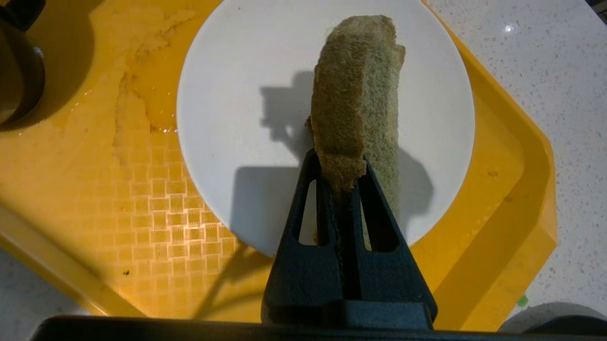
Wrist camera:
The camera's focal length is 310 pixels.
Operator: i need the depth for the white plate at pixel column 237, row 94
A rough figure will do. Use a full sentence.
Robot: The distance between the lens and the white plate at pixel column 237, row 94 is 190 mm.
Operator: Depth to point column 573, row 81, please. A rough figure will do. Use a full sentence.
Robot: Looking through the camera, point column 573, row 81 is about 247 mm away.
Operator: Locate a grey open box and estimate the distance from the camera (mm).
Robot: There isn't a grey open box in this view.
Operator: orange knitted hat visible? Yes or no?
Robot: no
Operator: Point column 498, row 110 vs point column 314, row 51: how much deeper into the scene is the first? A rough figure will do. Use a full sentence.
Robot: Along the optical axis, point column 498, row 110 is offset behind point column 314, row 51 by 34 mm.
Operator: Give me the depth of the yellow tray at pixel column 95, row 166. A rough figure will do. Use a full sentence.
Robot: The estimated depth of the yellow tray at pixel column 95, row 166 from the camera is 186 mm.
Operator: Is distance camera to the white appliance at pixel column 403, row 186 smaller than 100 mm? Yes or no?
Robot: I'd need a view that shows the white appliance, and this one doesn't.
